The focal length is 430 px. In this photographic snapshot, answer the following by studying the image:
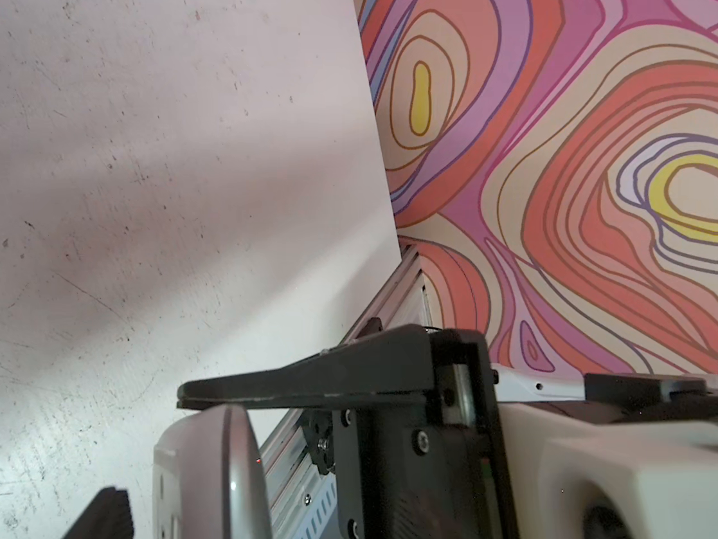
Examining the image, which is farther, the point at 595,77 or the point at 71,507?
the point at 595,77

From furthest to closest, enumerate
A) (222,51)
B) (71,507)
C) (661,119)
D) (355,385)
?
(661,119) > (222,51) > (71,507) > (355,385)

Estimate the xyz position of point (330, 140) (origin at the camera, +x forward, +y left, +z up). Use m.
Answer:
(0.498, 0.037, 0.138)

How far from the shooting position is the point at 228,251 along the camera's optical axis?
33.3 centimetres

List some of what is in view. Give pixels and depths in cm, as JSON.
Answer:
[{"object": "mouse", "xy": [213, 525], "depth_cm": 7.9}]

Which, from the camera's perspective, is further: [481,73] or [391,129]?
[391,129]

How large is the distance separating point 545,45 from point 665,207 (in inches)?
9.32

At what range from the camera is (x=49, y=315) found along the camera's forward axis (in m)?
0.203

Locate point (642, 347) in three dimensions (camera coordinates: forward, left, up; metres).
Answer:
(0.682, -0.380, -0.101)

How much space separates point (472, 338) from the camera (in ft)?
0.564

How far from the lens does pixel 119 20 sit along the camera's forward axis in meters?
0.250

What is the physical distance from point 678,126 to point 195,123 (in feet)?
1.803

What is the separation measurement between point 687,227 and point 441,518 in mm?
649

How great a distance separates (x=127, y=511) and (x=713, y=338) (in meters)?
0.750

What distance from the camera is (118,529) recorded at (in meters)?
0.072

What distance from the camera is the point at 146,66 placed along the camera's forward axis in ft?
0.877

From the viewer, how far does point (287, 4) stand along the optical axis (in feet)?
1.400

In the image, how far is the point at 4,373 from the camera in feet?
0.600
